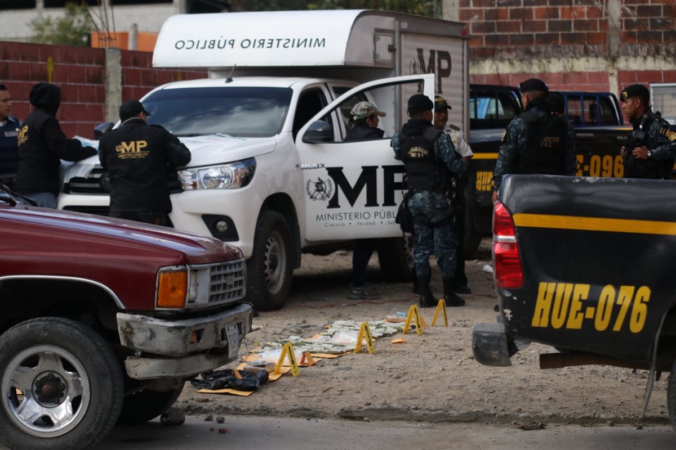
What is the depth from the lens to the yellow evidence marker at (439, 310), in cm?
1748.4
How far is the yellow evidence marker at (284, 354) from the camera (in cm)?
1432.0
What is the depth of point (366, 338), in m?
15.617
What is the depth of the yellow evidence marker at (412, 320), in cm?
1690.6
